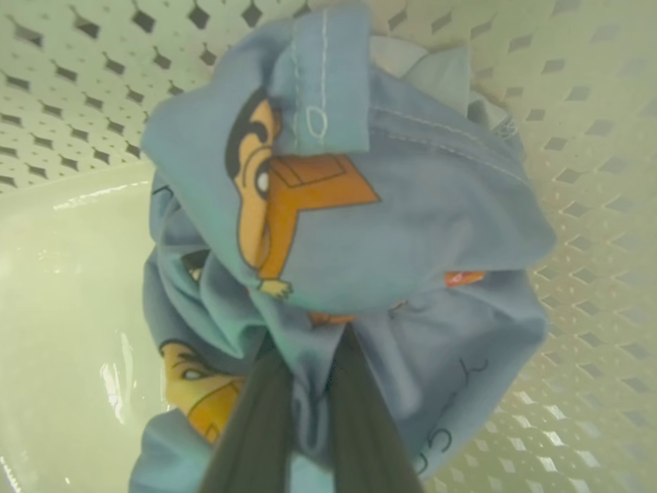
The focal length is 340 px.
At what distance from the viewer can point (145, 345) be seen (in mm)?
148

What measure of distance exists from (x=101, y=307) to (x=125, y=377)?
0.033m

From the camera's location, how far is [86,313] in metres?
0.141

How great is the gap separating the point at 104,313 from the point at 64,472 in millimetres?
75

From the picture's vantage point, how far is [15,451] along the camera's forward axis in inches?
5.43

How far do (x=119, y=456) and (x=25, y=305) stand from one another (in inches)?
3.10

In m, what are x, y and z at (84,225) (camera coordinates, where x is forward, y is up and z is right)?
(0.134, 0.009, -0.101)

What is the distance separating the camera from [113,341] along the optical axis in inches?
5.68

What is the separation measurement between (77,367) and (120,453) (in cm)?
4.4

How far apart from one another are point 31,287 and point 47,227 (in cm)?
2.7

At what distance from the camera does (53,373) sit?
140 mm

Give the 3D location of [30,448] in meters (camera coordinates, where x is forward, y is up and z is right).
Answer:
(0.139, -0.089, -0.130)

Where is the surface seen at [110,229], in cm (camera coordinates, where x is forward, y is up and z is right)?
(13.7, 0.7, -9.1)

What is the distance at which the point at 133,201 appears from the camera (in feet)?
0.447

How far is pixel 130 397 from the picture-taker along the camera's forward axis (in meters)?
0.147

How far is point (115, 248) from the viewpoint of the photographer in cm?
13.9

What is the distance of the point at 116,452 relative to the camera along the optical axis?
14.8cm
